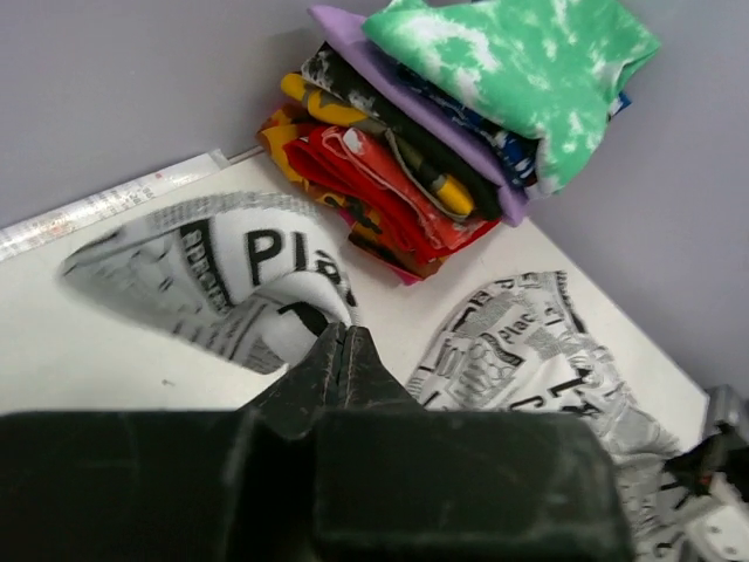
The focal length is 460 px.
Along the line the hand is pointing, how far ahead of the fingertips does the printed cloth at x=325, y=69 lie? Round it. Still 37 cm.
Find the left/right offset of the printed cloth at x=325, y=69 relative to the tips of the gripper. Round it. Best guess: 4 cm left.
